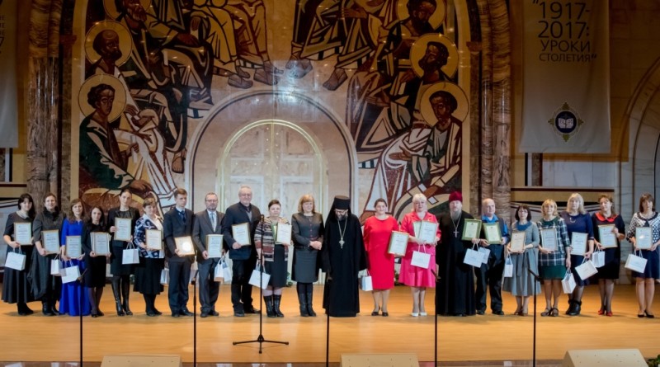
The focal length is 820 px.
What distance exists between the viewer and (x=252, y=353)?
7.98m

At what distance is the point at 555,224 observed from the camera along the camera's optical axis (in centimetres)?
1044

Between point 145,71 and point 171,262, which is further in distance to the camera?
point 145,71

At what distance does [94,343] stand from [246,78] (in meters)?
6.42

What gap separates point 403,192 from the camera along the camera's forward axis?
13.9 metres

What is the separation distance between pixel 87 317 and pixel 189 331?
64.8 inches

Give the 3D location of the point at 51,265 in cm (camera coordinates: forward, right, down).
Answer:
(1017, -347, 102)

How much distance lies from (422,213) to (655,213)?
2995 mm

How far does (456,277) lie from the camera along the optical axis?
406 inches

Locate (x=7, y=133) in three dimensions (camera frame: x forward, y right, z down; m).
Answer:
(13.18, -5.20, -0.81)

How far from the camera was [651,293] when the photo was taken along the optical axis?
1055 centimetres

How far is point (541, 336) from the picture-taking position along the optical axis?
29.9 feet

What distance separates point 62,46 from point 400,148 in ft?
19.3

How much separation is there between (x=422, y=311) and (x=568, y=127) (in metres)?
4.95

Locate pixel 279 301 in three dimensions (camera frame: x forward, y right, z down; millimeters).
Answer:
(10289, -640, 1488)

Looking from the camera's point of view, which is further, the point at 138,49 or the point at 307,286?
the point at 138,49

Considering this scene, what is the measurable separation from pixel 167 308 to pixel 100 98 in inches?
165

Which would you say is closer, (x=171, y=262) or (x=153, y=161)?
(x=171, y=262)

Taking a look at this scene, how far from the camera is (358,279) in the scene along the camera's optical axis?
10.4 m

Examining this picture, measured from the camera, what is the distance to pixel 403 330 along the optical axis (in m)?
9.39

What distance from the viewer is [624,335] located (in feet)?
30.3
